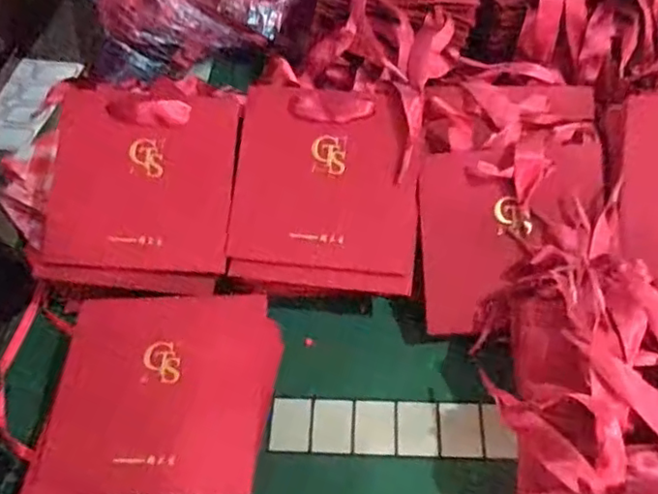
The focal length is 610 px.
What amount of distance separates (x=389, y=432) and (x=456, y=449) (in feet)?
0.159

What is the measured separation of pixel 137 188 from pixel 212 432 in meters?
0.194

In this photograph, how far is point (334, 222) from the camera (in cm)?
46.5

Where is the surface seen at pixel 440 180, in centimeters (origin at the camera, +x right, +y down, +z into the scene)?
(8.7, -5.2, 47.5)

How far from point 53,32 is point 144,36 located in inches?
6.02

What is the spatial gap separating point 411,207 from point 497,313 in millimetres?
102

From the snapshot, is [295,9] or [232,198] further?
[295,9]

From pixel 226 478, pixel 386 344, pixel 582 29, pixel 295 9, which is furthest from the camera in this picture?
pixel 295 9

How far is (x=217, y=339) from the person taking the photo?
0.438m

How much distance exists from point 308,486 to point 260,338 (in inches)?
4.34

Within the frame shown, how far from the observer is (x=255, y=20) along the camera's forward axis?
0.637 meters

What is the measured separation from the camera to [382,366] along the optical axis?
1.549 ft

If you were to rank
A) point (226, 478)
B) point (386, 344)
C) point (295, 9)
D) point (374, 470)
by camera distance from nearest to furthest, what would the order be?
point (226, 478), point (374, 470), point (386, 344), point (295, 9)

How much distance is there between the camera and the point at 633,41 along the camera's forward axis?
542 mm

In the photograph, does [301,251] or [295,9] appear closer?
[301,251]

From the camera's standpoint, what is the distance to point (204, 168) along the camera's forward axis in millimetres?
475

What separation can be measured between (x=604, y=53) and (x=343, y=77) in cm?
23.8

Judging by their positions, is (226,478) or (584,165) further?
(584,165)

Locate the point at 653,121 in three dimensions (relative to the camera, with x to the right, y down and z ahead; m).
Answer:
(0.241, -0.093, 0.453)

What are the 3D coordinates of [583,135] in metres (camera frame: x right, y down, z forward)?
(0.199, -0.087, 0.476)

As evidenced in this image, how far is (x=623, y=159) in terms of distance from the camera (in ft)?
1.501

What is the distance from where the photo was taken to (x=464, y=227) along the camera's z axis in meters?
0.472

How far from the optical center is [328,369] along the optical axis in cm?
47.5
